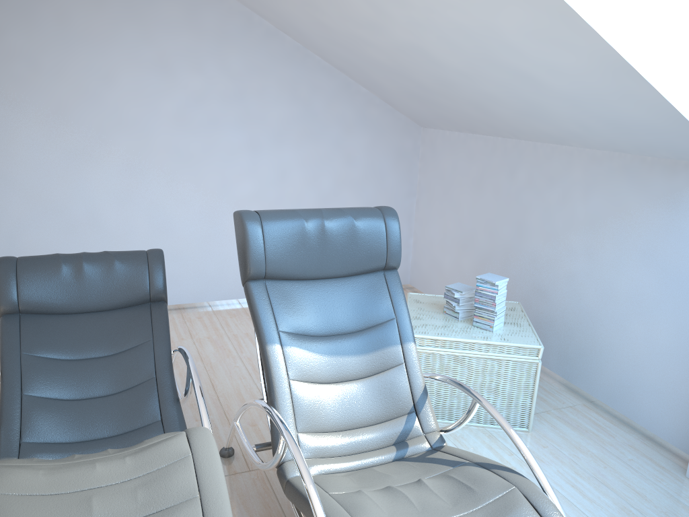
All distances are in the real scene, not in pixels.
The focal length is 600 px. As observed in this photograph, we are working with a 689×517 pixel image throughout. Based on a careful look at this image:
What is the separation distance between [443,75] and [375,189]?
1764 mm

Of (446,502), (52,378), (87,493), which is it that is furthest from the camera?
(52,378)

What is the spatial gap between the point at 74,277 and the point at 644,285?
2935mm

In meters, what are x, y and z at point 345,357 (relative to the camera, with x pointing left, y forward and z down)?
(0.00, 2.50, 0.41)

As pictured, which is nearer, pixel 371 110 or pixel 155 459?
pixel 155 459

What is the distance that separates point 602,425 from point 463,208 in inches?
79.3

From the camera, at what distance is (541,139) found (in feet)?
12.6

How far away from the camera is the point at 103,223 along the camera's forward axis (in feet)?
14.7

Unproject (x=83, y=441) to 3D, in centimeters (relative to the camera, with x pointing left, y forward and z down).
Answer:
(104, 238, 73)

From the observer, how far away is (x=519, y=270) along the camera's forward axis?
421 cm

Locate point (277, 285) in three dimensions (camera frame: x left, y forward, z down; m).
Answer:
(0.28, 2.52, 0.11)

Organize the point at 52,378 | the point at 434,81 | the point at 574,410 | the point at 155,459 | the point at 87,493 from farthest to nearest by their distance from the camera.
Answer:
the point at 434,81 > the point at 574,410 > the point at 52,378 > the point at 155,459 > the point at 87,493

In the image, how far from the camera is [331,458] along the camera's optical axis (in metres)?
2.29

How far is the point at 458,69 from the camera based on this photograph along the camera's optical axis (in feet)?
11.2

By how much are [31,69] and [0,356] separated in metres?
2.39

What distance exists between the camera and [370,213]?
2.69m

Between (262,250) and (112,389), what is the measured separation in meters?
0.88

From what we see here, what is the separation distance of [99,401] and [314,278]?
104cm

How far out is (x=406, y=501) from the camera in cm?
190

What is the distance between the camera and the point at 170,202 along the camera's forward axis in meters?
4.62

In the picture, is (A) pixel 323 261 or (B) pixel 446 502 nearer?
(B) pixel 446 502

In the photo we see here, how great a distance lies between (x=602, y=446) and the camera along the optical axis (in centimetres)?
318

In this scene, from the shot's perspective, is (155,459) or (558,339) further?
(558,339)
